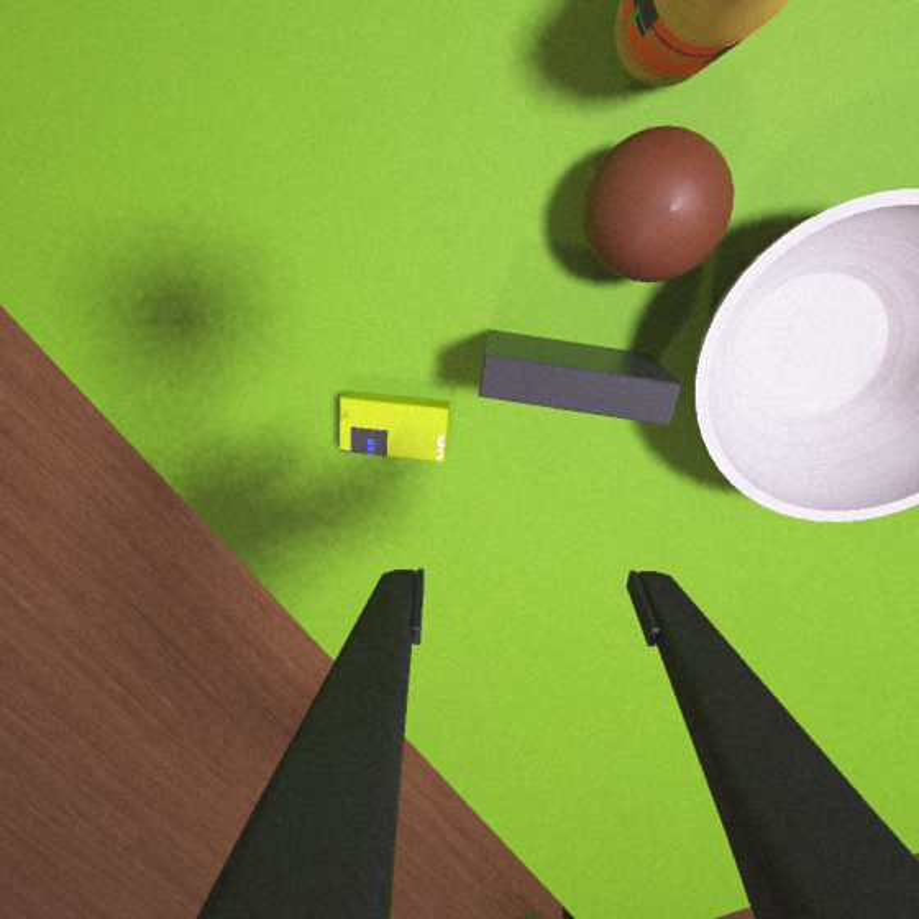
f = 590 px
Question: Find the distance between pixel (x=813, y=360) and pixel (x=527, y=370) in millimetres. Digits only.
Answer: 147

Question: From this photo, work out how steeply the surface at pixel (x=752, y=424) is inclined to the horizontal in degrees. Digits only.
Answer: 52

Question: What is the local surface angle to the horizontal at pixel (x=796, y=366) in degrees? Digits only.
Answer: 0

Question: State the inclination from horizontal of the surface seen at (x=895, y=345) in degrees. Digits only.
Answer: 47

